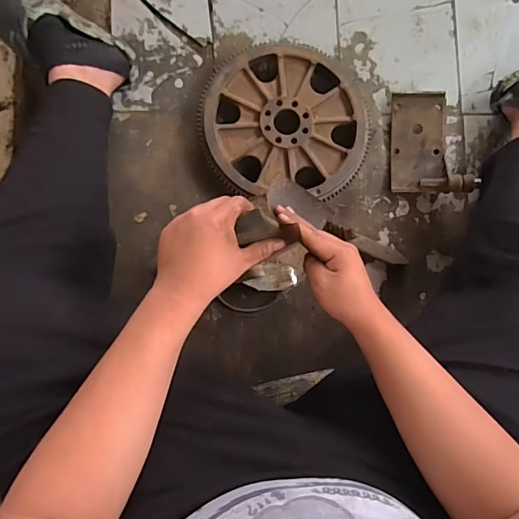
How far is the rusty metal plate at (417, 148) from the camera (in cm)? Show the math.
Edges: (419, 92), (419, 192)
True size: about 20.2 cm
Size in pixels = 192 - 92 = 100 px
Focal length: about 440 px
Depth = focal length * true size / size in pixels = 440 * 20.2 / 100 = 88.9 cm
